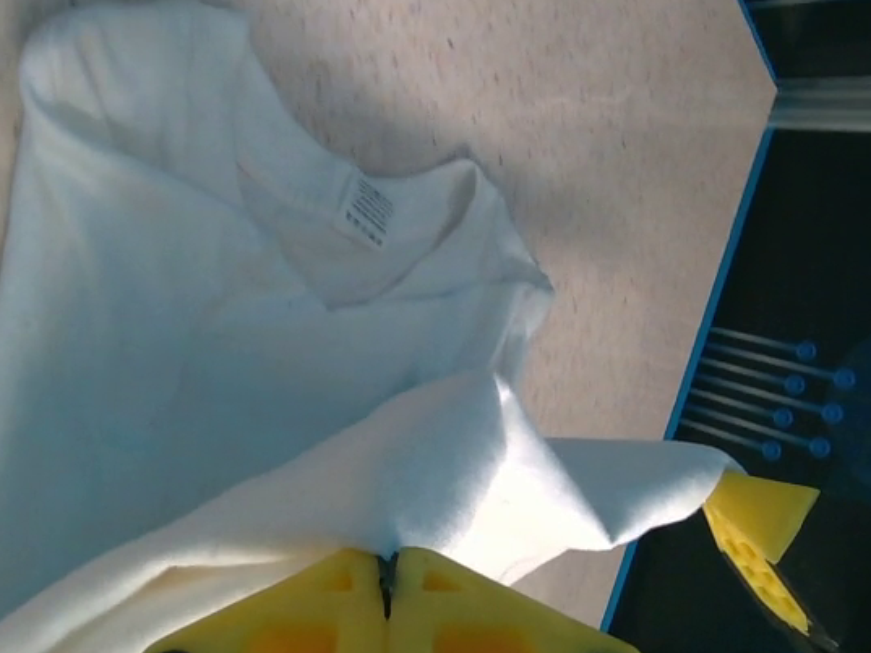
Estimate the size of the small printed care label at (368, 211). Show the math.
True span ≈ 2.4 cm
Edges: (356, 239), (378, 190)
Span in pixels = √((378 - 356)² + (239 - 190)²) = 54 px
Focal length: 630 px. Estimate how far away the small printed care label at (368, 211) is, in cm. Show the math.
Distance from the camera = focal length · true span / span in pixels = 630 · 2.4 / 54 = 28.0 cm
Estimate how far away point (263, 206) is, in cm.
23.8
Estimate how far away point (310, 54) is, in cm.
23.5
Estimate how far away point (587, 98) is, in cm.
38.3
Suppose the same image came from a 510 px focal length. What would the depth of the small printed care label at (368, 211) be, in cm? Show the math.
Distance from the camera = focal length · true span / span in pixels = 510 · 2.4 / 54 = 22.7 cm
